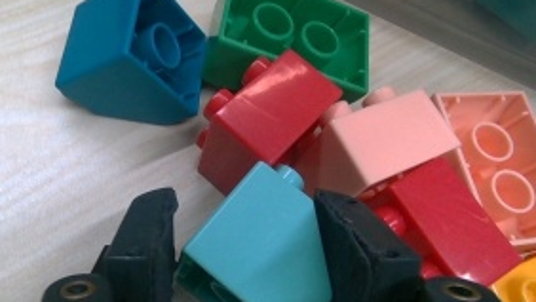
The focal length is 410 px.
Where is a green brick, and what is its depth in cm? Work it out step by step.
Pixel: (287, 33)
Opposite edges: (213, 28), (367, 43)
Apparent size = √((367 − 213)² + (43 − 28)²) = 155 px
Physical size ≈ 4.8 cm
Depth = focal length × physical size / apparent size = 410 × 4.8 / 155 = 12.7 cm
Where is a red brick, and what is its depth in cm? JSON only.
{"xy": [267, 118], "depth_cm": 10.4}
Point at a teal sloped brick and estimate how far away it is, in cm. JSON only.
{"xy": [259, 255], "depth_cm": 8.4}
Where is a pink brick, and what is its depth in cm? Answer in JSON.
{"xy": [377, 141], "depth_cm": 10.5}
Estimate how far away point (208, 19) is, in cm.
15.3
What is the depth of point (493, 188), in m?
0.117
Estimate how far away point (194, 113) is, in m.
0.126
